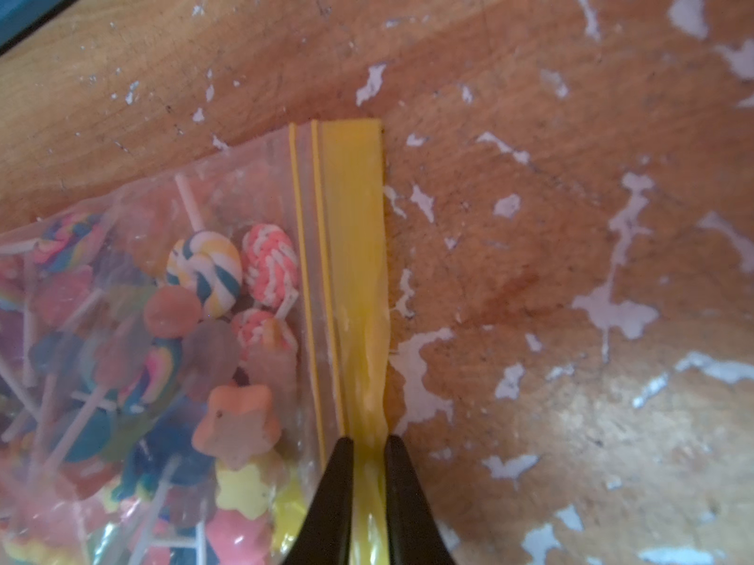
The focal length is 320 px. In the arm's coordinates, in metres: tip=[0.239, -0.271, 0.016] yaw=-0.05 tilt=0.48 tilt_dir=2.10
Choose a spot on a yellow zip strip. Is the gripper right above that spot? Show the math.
Yellow zip strip: at (307, 312)
Going straight down, the gripper lands at: (365, 449)
Error right in the image: about -0.019 m
Error up in the image: about 0.039 m
Image right, in the arm's axes = (cos(yaw), sin(yaw)) = (cos(-0.05), sin(-0.05)) = (0.999, -0.050)
Image up, in the arm's axes = (-sin(yaw), cos(yaw)) = (0.050, 0.999)
Move = error right * image right + error up * image up = -0.019 * (0.999, -0.050) + 0.039 * (0.050, 0.999) = (-0.017, 0.040) m
Goal = tip + move = (0.239, -0.271) + (-0.017, 0.040) = (0.222, -0.231) m
Distance to move = sqrt((-0.017)^2 + 0.040^2) = 0.043 m
Lined up (within 0.02 m)? 0.043 >= 0.02, so no
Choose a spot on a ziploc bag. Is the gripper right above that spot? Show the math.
Ziploc bag: at (146, 361)
Going straight down, the gripper lands at: (365, 449)
Error right in the image: about -0.065 m
Error up in the image: about 0.025 m
Image right, in the arm's axes = (cos(yaw), sin(yaw)) = (cos(-0.05), sin(-0.05)) = (0.999, -0.050)
Image up, in the arm's axes = (-sin(yaw), cos(yaw)) = (0.050, 0.999)
Move = error right * image right + error up * image up = -0.065 * (0.999, -0.050) + 0.025 * (0.050, 0.999) = (-0.064, 0.028) m
Goal = tip + move = (0.239, -0.271) + (-0.064, 0.028) = (0.175, -0.243) m
Distance to move = sqrt((-0.064)^2 + 0.028^2) = 0.070 m
Lined up (within 0.02 m)? 0.070 >= 0.02, so no
